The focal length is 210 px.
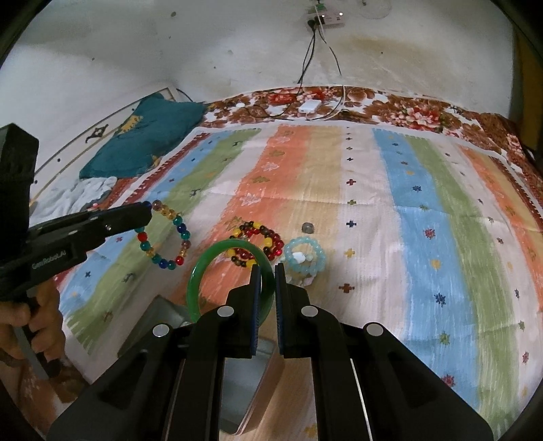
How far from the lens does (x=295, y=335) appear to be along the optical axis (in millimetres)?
70

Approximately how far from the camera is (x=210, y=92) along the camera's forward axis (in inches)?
40.36

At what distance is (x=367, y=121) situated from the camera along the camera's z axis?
635 millimetres

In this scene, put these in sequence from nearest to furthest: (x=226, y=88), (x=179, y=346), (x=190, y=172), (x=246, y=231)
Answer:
(x=179, y=346) < (x=246, y=231) < (x=190, y=172) < (x=226, y=88)

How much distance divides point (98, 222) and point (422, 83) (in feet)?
3.871

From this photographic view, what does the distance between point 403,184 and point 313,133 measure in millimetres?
335

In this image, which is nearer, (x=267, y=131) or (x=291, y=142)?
(x=291, y=142)

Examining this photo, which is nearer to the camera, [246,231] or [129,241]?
[246,231]

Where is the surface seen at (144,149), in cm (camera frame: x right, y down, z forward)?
(-45.7, -26.5, 62.5)

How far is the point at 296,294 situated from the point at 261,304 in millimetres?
32

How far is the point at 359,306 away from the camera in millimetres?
216

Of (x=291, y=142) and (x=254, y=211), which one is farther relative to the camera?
(x=291, y=142)

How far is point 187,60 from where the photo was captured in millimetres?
885

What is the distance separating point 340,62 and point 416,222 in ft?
2.815

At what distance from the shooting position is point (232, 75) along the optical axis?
917 mm

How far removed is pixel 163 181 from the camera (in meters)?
0.542

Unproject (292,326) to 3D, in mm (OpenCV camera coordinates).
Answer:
(8, 40, 73)

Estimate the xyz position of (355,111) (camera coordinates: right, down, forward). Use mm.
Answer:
(334, -434, 687)

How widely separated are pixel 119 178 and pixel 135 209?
680 mm

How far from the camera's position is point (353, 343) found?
0.064 metres

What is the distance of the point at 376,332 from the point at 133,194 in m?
0.651

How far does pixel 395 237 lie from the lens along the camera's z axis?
27.7cm

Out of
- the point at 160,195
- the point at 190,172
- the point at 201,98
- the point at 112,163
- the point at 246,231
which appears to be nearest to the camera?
the point at 246,231
